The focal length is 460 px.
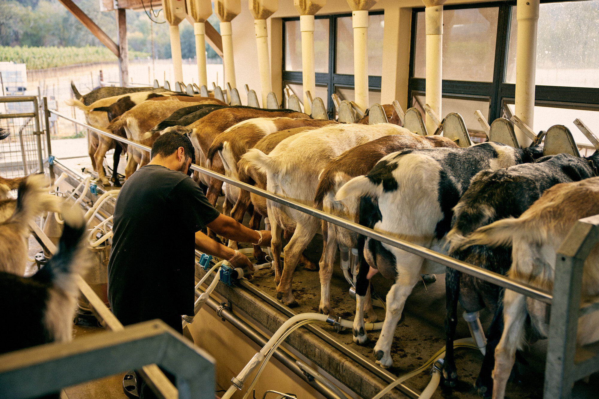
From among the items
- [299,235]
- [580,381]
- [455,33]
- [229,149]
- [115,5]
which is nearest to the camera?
[580,381]

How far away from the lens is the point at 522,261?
5.56ft

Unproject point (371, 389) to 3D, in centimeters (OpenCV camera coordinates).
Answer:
(32, 86, 209)

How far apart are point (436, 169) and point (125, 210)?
1.53m

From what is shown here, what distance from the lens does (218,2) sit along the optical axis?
234 inches

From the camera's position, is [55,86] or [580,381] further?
[55,86]

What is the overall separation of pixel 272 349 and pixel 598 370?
1.46 m

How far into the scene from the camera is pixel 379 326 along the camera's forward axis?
2545 millimetres

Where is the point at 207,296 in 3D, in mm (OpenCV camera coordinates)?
(-597, 628, 3004)

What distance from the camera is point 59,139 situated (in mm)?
12875

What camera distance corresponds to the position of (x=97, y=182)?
5594 millimetres

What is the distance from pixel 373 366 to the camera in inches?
84.4

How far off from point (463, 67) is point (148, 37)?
16230 mm

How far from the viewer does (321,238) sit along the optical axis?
416 cm

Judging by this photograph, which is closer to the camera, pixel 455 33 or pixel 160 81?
pixel 455 33

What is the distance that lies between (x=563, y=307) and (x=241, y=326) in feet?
6.87

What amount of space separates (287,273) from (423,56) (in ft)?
14.2

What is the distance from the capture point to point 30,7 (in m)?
16.2

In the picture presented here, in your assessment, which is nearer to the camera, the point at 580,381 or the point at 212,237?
the point at 580,381

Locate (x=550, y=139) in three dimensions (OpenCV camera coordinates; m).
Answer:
(1.40, -0.34, 2.60)

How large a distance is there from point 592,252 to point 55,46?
1845cm

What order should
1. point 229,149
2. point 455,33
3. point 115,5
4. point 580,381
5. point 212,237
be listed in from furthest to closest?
point 115,5 → point 455,33 → point 212,237 → point 229,149 → point 580,381

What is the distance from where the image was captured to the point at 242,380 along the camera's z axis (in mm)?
2316
